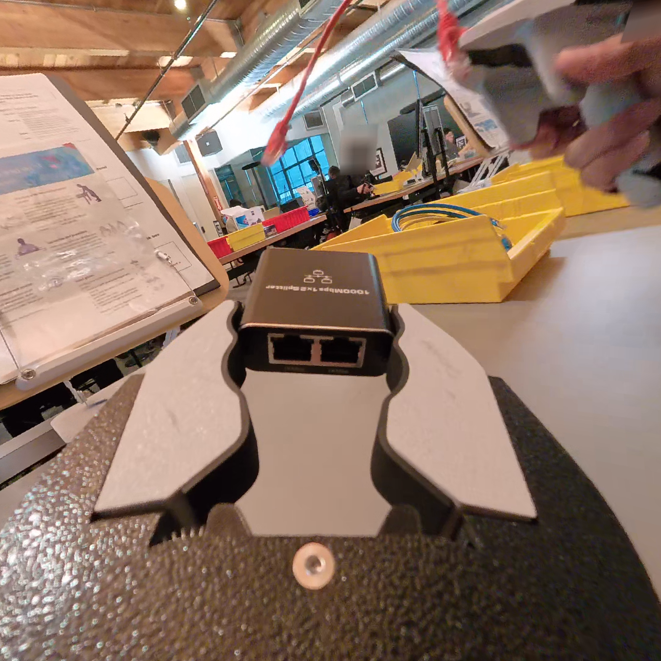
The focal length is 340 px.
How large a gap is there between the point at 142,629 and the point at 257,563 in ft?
0.051

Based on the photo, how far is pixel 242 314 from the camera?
0.119 metres

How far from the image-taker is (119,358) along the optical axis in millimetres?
2783

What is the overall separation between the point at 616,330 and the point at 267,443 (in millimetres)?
299

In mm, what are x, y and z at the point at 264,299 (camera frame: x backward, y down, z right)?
(-120, -11, -24)

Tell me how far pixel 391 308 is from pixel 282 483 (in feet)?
0.572

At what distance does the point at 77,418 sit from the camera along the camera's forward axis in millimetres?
468

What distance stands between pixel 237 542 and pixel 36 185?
569 millimetres

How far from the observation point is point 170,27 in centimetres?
411.5

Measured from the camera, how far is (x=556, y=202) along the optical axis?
47.7 cm

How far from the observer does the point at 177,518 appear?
60 mm

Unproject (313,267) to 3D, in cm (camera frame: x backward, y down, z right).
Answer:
(-13.8, -2.5, -0.8)

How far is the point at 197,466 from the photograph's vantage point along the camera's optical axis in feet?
0.213

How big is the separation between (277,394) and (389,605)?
321 mm

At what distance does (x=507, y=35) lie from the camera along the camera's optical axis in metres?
0.189

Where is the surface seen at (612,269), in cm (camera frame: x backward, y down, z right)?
(-38.0, -6.5, 30.3)

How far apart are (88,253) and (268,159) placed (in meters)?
0.260

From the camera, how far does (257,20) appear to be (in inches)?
178.60
